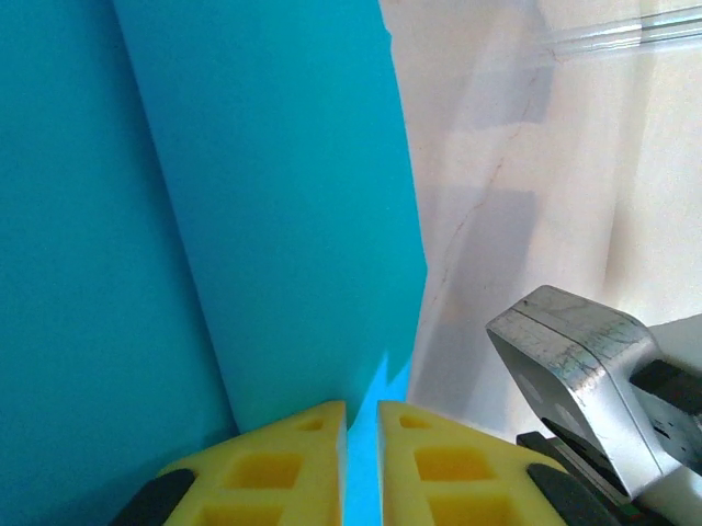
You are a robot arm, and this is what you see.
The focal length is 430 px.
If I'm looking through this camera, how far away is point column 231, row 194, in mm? 70 millimetres.
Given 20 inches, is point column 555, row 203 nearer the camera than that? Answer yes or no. Yes.
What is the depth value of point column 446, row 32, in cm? 12.7 centimetres.
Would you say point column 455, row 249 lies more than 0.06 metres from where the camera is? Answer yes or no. Yes.
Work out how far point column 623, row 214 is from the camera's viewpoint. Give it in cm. 63.7 centimetres.
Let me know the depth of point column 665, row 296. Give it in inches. 23.8 inches.
